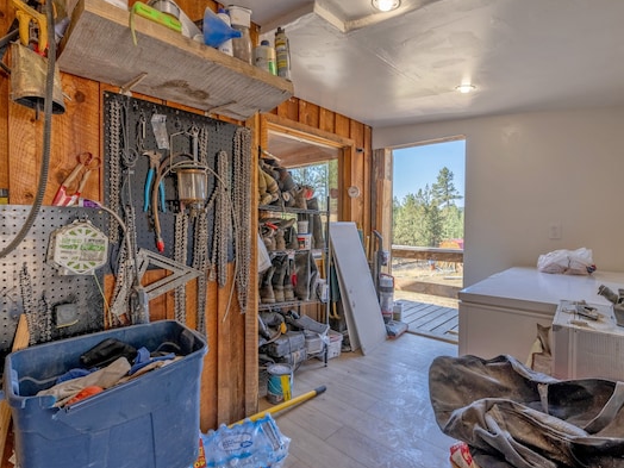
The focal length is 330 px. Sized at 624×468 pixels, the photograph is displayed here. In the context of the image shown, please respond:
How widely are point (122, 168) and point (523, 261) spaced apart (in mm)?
3599

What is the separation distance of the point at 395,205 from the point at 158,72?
3.91m

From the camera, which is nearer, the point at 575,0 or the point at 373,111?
the point at 575,0

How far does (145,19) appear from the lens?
1048 mm

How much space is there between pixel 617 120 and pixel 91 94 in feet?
13.2

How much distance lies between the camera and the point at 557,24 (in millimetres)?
1821

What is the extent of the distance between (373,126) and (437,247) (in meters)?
2.21

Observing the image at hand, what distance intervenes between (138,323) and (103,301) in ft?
0.55

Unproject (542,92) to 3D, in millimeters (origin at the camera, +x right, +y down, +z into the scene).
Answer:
(1891, -1170, 2796)

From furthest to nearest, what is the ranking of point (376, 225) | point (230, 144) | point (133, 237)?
point (376, 225) > point (230, 144) > point (133, 237)

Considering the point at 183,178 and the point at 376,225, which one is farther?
the point at 376,225

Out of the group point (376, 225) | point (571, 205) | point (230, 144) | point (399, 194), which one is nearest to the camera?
point (230, 144)

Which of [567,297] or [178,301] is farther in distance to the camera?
[567,297]

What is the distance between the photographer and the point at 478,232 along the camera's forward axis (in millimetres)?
3638

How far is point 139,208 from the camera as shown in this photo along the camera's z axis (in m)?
1.46

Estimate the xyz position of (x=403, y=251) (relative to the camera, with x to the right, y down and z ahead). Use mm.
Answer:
(1439, 280, 5391)

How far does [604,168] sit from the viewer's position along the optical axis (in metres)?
3.08

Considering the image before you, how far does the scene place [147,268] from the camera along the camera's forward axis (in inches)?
58.4

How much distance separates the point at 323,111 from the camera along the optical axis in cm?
334

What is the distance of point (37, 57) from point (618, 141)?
4115mm

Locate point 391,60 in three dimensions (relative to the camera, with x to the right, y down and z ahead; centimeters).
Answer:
(53, -118, 225)

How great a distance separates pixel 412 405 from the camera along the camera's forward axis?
2287mm

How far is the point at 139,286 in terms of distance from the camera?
1.41m
